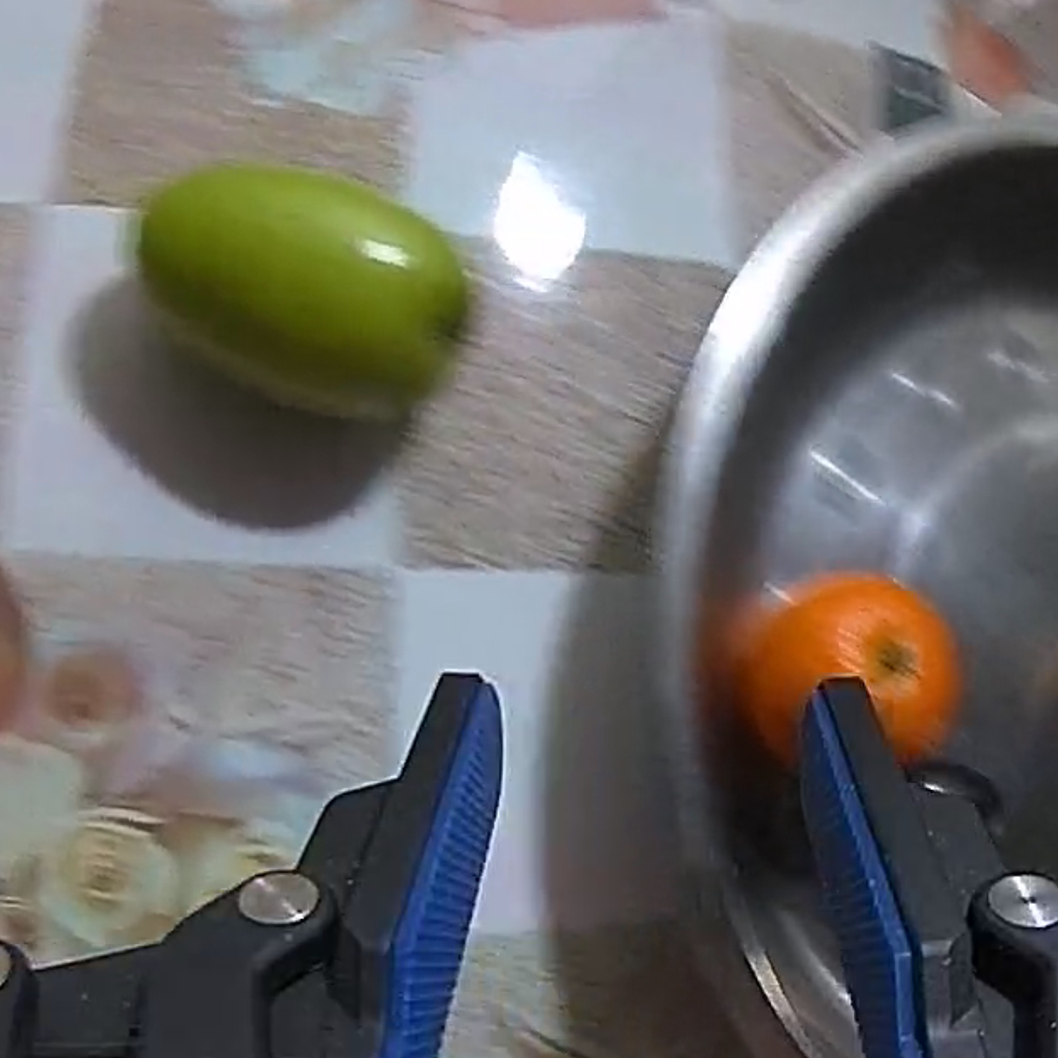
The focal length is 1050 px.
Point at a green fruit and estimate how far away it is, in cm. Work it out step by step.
Location: (325, 294)
Opposite edges: (247, 384), (348, 180)
Size in the image = √((348 - 247)² + (384 - 180)²) = 228 px
Physical size ≈ 3.4 cm
Depth = focal length × physical size / size in the image = 1050 × 3.4 / 228 = 15.7 cm
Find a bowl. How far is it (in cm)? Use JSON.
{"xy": [1012, 377], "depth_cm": 23.0}
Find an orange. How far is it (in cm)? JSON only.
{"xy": [843, 624], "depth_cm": 16.9}
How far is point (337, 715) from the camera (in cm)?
16.1
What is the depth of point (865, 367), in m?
0.21
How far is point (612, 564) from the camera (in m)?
0.18
